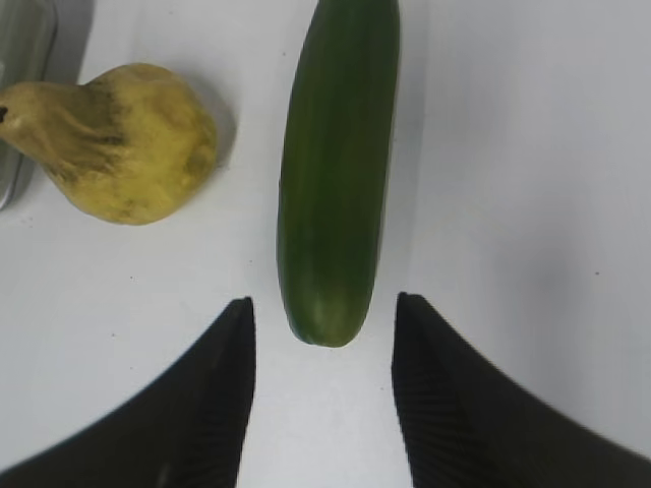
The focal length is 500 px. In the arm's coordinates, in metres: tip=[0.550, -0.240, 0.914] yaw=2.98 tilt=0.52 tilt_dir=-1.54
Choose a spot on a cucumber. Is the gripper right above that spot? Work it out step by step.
Cucumber: at (335, 168)
Spot straight below the gripper: (341, 303)
Gap right in the image ≈ -0.002 m
Gap up in the image ≈ 0.056 m
Image right, in the arm's axes = (cos(yaw), sin(yaw)) = (cos(2.98), sin(2.98)) = (-0.987, 0.161)
Image up, in the arm's axes = (-sin(yaw), cos(yaw)) = (-0.161, -0.987)
Move = gap right * image right + gap up * image up = -0.002 * (-0.987, 0.161) + 0.056 * (-0.161, -0.987) = (-0.007, -0.056) m
Target = tip + move = (0.550, -0.240) + (-0.007, -0.056) = (0.543, -0.296) m
Length of the move = sqrt((-0.007)^2 + (-0.056)^2) = 0.056 m
Lined up (within 0.02 m)? 0.056 >= 0.02, so no
